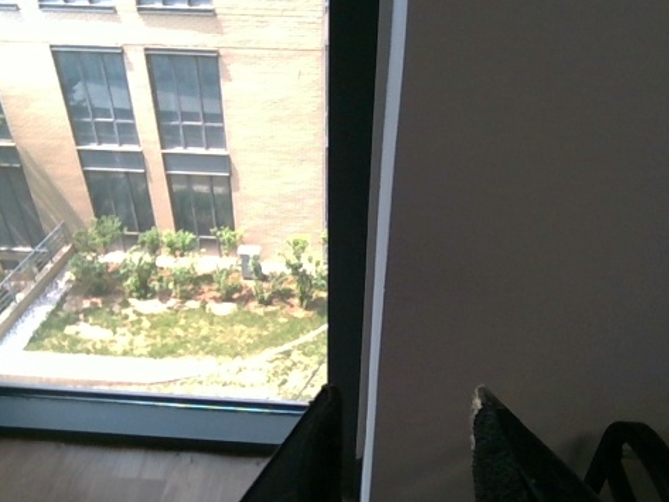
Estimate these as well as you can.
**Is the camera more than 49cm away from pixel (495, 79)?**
No.

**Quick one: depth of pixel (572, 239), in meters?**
0.375m.

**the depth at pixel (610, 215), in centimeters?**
36.3cm.

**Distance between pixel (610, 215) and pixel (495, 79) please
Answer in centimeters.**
12.0cm.

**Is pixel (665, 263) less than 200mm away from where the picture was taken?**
No.

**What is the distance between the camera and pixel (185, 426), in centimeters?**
104.5cm.

